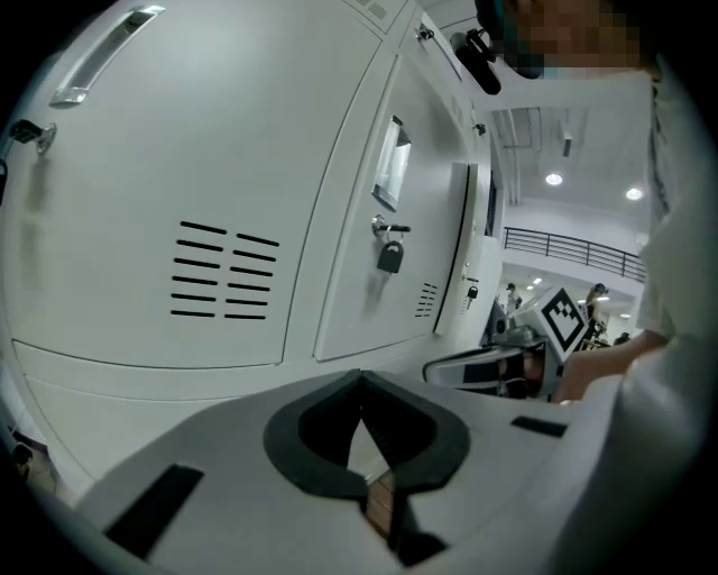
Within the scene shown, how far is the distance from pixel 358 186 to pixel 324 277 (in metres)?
0.089

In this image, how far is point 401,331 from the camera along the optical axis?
0.828ft

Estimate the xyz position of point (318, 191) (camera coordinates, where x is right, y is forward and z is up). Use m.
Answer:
(-0.032, 0.122, 0.076)

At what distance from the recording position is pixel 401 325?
0.811ft

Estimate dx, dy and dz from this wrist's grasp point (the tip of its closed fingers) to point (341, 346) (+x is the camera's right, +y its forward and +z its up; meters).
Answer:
(-0.026, 0.062, -0.009)

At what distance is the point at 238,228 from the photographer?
0.305 ft

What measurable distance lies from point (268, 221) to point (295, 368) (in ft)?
0.424

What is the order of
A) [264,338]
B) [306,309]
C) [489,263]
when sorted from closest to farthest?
[264,338] < [306,309] < [489,263]

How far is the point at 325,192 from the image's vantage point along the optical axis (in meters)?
0.126

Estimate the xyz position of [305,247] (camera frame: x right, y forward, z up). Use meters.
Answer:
(-0.042, 0.128, 0.031)

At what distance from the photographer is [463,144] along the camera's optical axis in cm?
28.9

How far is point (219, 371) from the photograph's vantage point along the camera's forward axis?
0.099 metres

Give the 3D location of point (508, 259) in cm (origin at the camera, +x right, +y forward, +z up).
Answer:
(569.9, 518.2, 102.5)

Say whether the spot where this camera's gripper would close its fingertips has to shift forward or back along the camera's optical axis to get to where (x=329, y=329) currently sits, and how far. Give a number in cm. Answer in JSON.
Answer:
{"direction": "forward", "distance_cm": 4.5}

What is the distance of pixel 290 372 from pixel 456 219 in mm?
387

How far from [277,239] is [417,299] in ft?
0.730

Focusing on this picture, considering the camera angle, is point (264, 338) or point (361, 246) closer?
point (264, 338)

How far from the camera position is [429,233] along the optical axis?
243 millimetres

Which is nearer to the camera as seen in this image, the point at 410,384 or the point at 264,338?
the point at 410,384

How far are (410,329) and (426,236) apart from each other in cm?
15.2

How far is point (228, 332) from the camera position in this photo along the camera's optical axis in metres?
0.101

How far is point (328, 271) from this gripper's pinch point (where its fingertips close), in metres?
0.084

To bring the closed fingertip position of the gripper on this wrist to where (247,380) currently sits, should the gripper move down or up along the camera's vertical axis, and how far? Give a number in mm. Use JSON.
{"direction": "down", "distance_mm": 25}

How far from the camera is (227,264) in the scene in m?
0.093

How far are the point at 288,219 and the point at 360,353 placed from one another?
0.167m

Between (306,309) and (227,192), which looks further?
(306,309)

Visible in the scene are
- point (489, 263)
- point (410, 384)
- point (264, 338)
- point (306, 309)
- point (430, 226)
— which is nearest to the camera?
point (410, 384)
